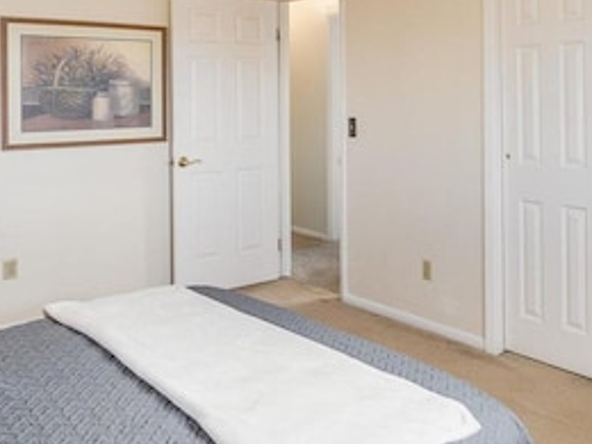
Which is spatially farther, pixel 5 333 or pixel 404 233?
pixel 404 233

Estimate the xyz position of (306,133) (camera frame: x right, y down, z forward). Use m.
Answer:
(0.13, -0.87, 7.10)

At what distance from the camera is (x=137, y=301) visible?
2.67 metres

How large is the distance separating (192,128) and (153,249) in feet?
2.65

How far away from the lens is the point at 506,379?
3.27m

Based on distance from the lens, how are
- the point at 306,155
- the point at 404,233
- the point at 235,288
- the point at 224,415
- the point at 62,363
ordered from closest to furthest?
the point at 224,415 → the point at 62,363 → the point at 404,233 → the point at 235,288 → the point at 306,155

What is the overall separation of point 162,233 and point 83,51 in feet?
4.00

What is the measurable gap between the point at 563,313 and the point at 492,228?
0.55m

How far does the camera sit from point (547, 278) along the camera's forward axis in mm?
3365

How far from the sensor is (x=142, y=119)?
4716 millimetres

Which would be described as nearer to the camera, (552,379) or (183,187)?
(552,379)

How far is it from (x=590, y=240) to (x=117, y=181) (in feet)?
9.48

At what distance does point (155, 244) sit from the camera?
16.0 ft

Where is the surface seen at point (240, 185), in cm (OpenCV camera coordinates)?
(-35, -26, 504)

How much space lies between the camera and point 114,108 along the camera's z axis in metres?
4.61

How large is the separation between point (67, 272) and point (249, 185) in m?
1.25

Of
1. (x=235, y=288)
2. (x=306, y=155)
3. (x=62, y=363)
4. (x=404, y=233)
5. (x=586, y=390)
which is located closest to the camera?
(x=62, y=363)

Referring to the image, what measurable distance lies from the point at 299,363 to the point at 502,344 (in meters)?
1.97

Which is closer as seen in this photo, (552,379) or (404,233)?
(552,379)

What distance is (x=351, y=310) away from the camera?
4.48m

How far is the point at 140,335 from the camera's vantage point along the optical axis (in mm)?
2286

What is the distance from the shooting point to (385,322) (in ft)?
13.9

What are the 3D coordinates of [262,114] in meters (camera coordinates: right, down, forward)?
(-0.20, -0.75, 5.07)
